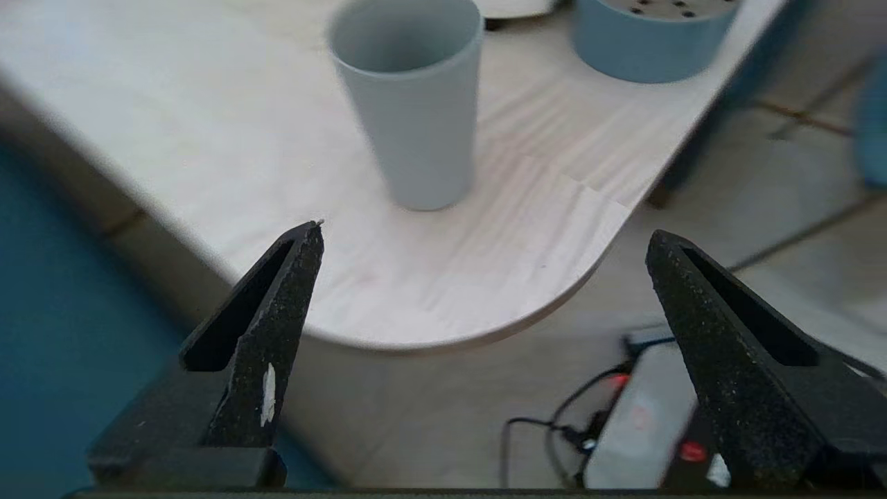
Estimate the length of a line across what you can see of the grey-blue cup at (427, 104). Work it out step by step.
Actual span ≈ 6.2 cm
Edges: (353, 104), (476, 104)
Span in pixels = 476 − 353 = 123 px
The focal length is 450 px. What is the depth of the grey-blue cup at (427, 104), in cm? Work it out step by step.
Depth = focal length × actual span ÷ span in pixels = 450 × 6.2 ÷ 123 = 22.7 cm
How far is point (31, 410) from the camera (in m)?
0.52
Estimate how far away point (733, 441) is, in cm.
8.8
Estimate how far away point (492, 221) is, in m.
0.29
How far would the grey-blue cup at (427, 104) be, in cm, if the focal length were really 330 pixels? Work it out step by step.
Depth = focal length × actual span ÷ span in pixels = 330 × 6.2 ÷ 123 = 16.6 cm
